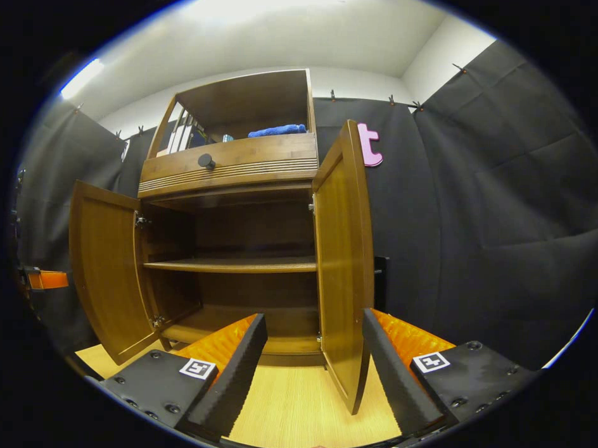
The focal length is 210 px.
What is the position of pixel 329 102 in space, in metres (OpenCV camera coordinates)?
(0.186, -0.907, 1.106)

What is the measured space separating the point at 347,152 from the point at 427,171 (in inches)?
40.59

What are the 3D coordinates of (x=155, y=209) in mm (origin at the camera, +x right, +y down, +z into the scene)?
(-510, -60, 591)

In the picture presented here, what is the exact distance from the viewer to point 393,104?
1.09 meters

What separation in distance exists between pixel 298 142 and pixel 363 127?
0.75m

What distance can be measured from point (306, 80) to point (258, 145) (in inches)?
19.61

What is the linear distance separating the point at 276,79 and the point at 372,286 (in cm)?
93.5

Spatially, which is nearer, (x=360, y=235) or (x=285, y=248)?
(x=360, y=235)

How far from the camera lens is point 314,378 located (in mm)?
412

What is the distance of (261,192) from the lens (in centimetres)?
53.3

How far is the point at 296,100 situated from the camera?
0.81m

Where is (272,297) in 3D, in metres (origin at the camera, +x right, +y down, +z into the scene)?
(-0.116, 0.361, 0.822)

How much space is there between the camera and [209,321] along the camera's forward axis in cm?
67.0

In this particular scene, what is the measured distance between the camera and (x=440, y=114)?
0.86 m

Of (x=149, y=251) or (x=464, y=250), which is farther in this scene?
(x=464, y=250)

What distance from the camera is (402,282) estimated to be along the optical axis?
2.957ft

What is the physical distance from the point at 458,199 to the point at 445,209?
0.11 m

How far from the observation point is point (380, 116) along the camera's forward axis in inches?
41.74

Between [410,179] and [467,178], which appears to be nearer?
[467,178]

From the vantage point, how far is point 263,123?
0.96 m

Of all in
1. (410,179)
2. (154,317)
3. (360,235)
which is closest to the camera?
(360,235)

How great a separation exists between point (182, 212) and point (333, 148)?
73.8cm

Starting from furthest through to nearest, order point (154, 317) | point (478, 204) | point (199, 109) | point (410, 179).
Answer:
point (410, 179)
point (199, 109)
point (478, 204)
point (154, 317)
